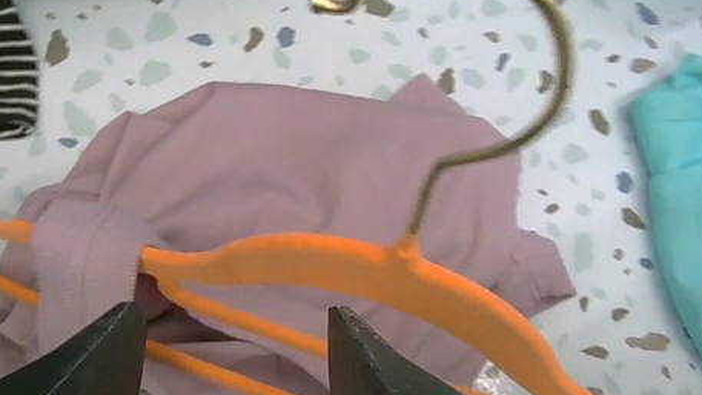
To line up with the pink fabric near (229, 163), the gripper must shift left.
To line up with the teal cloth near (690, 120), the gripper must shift right.
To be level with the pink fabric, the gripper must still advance 17 centimeters.
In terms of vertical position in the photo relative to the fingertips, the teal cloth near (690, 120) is further up.
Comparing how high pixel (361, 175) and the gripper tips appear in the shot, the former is higher.
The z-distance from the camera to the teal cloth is 40 centimeters.
